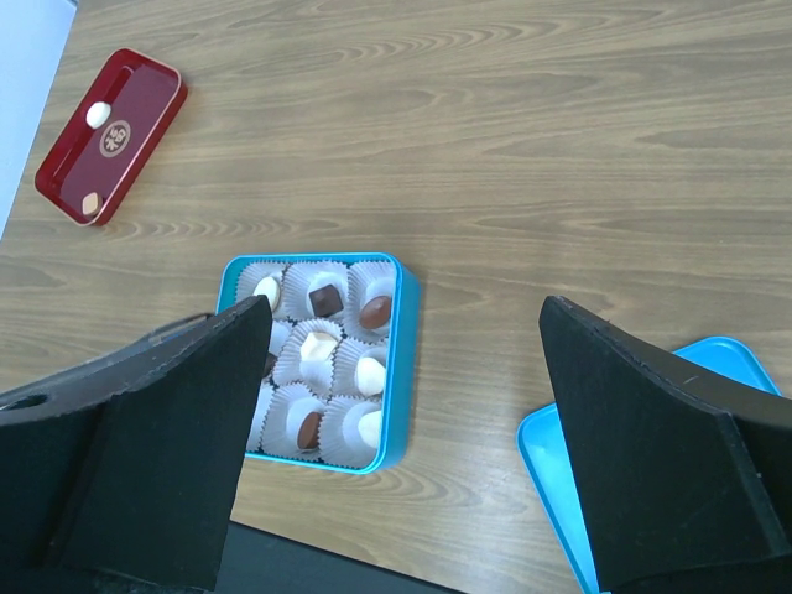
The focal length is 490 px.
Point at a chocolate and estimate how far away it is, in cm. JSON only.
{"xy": [375, 314], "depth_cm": 44.9}
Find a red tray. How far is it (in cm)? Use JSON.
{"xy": [89, 160], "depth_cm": 67.0}
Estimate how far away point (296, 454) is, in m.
0.44
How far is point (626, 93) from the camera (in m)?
0.43
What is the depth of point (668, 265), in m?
0.39
